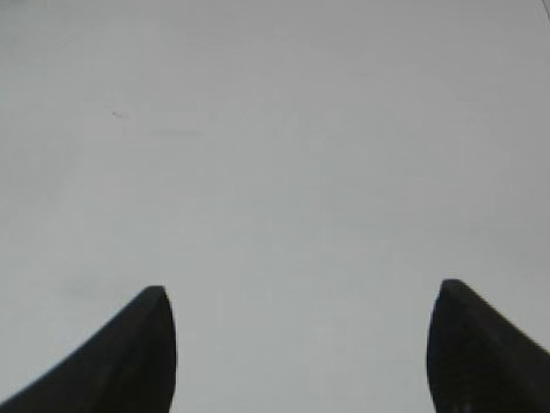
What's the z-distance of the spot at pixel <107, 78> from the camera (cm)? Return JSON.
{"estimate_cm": 50.2}
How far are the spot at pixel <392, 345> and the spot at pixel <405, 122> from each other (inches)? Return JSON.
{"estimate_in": 8.2}
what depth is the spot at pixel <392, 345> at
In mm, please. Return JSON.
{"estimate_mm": 378}
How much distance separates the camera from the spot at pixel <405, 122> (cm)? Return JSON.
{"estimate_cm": 49.8}
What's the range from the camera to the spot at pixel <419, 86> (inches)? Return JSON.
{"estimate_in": 20.7}
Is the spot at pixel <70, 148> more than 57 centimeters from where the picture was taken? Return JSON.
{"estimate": false}
